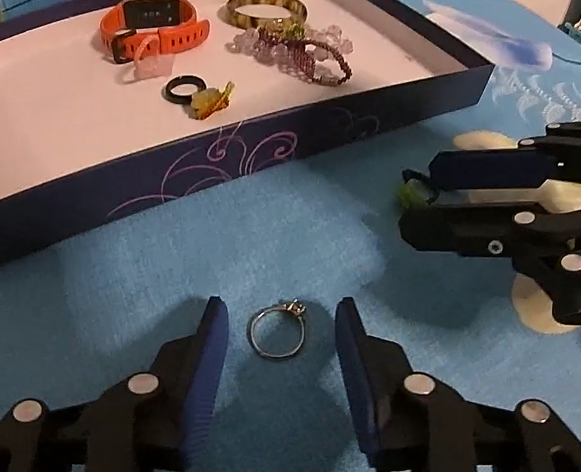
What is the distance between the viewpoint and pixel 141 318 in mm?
125

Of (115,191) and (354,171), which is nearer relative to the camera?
(115,191)

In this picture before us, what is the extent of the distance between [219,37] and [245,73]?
49mm

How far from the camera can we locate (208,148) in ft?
0.466

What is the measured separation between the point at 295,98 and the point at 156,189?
0.324ft

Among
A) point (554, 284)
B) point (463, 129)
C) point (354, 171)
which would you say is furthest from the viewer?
point (463, 129)

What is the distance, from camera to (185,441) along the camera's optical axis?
0.219 ft

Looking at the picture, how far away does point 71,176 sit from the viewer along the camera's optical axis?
0.385ft

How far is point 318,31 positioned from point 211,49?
73mm

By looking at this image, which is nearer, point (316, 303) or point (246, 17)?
point (316, 303)

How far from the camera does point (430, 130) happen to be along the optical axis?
0.205 m

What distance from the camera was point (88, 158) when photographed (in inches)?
6.38

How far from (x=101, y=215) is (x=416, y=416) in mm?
126

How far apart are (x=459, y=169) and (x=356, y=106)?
56 mm

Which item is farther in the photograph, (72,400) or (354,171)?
(354,171)

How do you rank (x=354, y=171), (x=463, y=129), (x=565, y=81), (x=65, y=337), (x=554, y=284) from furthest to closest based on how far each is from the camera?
(x=565, y=81) > (x=463, y=129) > (x=354, y=171) > (x=65, y=337) > (x=554, y=284)

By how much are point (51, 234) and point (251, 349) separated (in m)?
0.087

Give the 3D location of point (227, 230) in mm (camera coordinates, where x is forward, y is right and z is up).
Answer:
(151, -24, 2)

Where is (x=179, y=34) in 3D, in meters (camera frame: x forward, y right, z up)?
(0.209, -0.067, 0.121)

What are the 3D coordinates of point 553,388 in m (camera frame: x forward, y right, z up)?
(0.123, 0.105, -0.062)

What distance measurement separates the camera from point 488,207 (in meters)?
0.124

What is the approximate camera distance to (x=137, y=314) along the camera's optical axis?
0.413 ft

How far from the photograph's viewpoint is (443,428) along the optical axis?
0.063 meters
